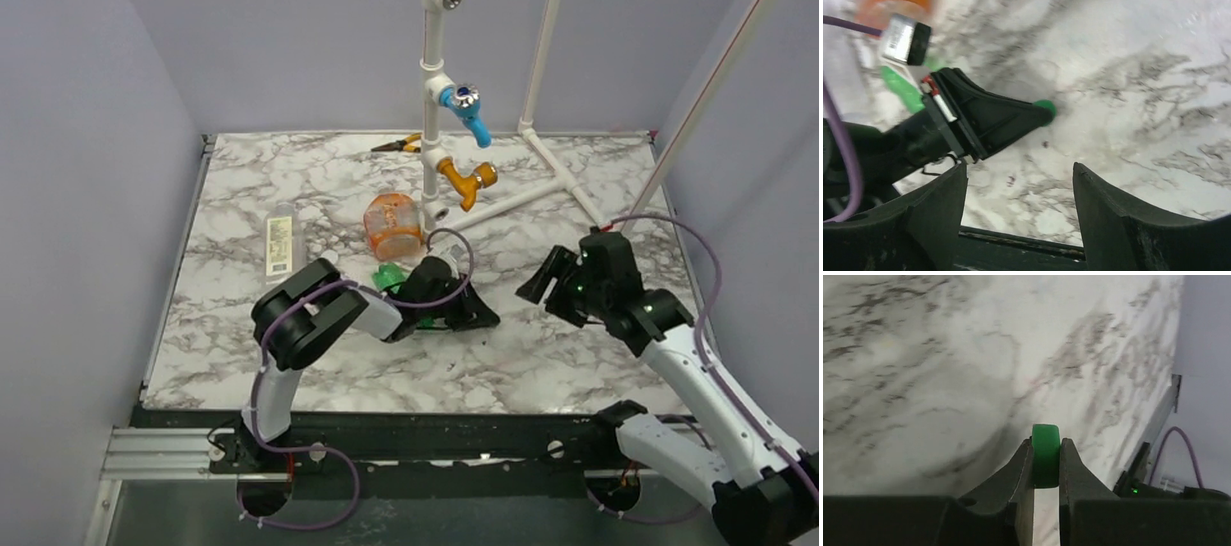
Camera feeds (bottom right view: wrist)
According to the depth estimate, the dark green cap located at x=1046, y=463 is 130 millimeters from the camera.
